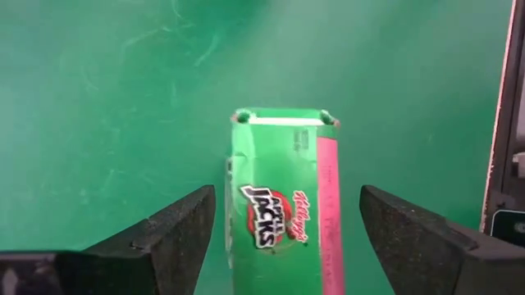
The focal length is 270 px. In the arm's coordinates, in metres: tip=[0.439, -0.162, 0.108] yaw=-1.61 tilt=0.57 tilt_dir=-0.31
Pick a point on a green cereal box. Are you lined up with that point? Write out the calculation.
Green cereal box: pixel (282, 197)
Going straight down, the gripper lands at: (289, 196)
Error right in the picture ≈ -0.008 m
Error up in the picture ≈ -0.001 m
Picture right, in the arm's axes = (cos(yaw), sin(yaw)) = (cos(-1.61), sin(-1.61)) = (-0.039, -0.999)
Picture up, in the arm's axes = (-sin(yaw), cos(yaw)) = (0.999, -0.039)
Move = error right * picture right + error up * picture up = -0.008 * (-0.039, -0.999) + (-0.001) * (0.999, -0.039) = (-0.001, 0.008) m
Goal = tip + move = (0.439, -0.162) + (-0.001, 0.008) = (0.438, -0.154) m
Length of the move = sqrt((-0.001)^2 + 0.008^2) = 0.008 m
Lined up (within 0.02 m)? 0.008 < 0.02, so yes
